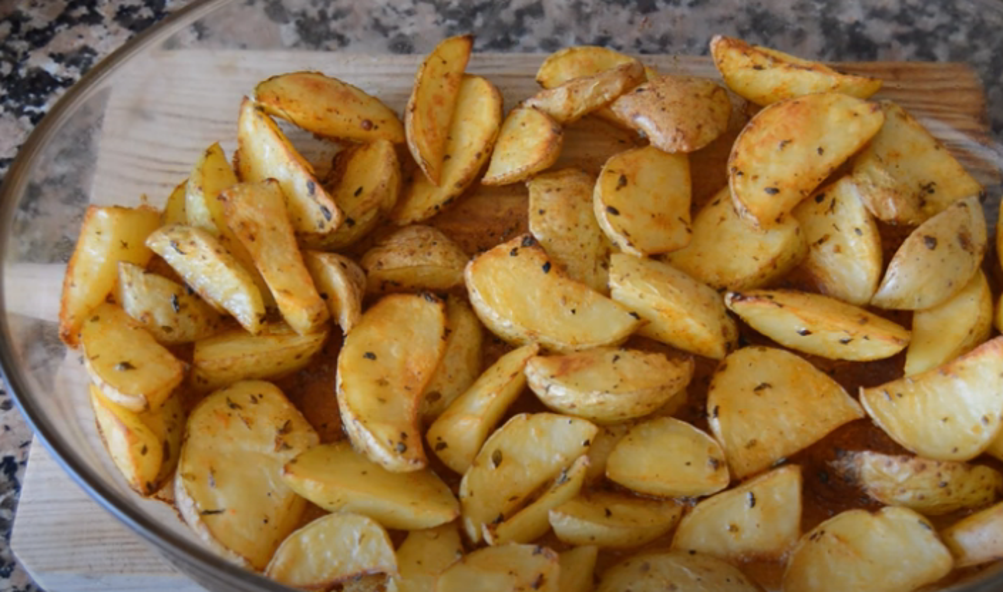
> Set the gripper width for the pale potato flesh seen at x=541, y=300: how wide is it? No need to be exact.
27 mm
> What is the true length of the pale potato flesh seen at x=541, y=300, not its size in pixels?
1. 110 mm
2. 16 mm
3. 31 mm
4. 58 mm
4.
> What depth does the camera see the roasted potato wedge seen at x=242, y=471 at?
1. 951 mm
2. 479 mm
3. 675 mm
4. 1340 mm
2.
